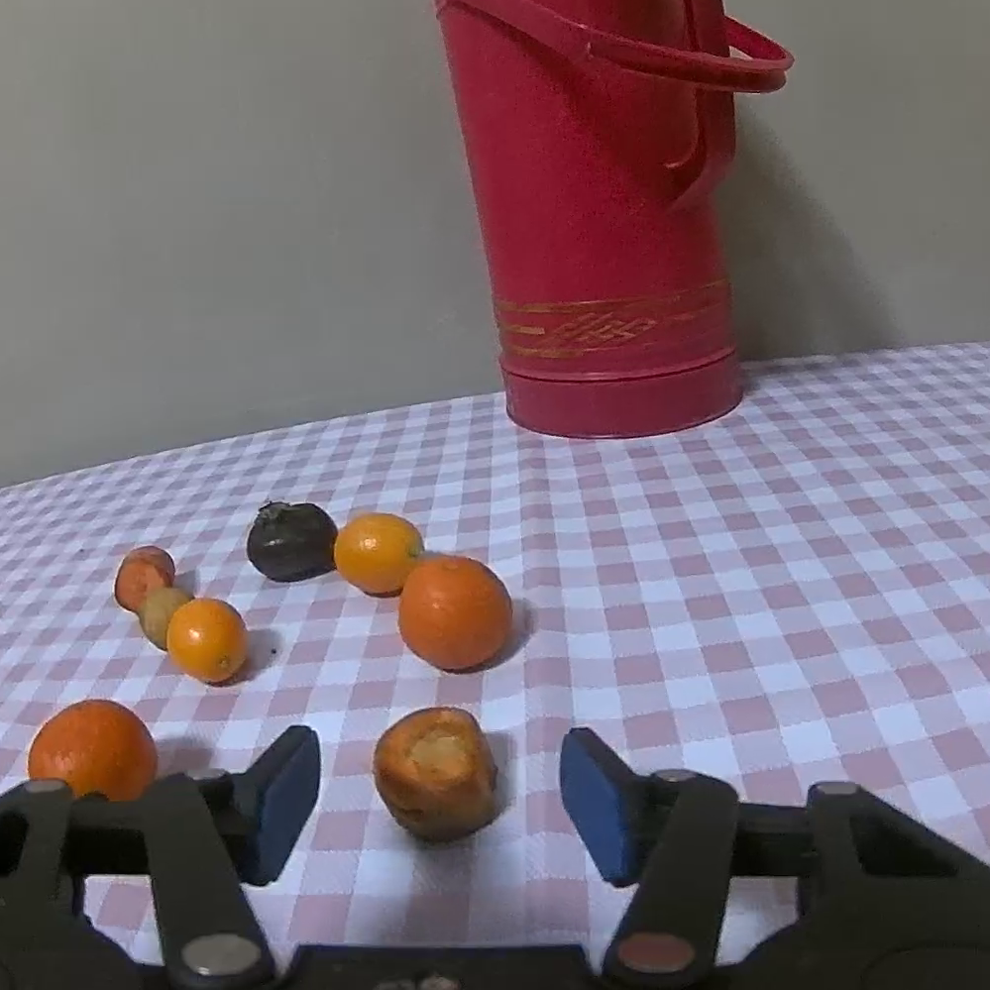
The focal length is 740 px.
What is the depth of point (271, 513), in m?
0.324
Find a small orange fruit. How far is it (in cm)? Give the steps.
Position in the image: (379, 551)
Edges: (355, 585), (397, 518)
Apparent size = sqrt((397 - 355)^2 + (585 - 518)^2) = 79 px
Real size: about 3.2 cm
Depth = focal length * real size / apparent size = 740 * 3.2 / 79 = 30.0 cm
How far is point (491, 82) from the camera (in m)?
0.331
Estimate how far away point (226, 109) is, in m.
0.458
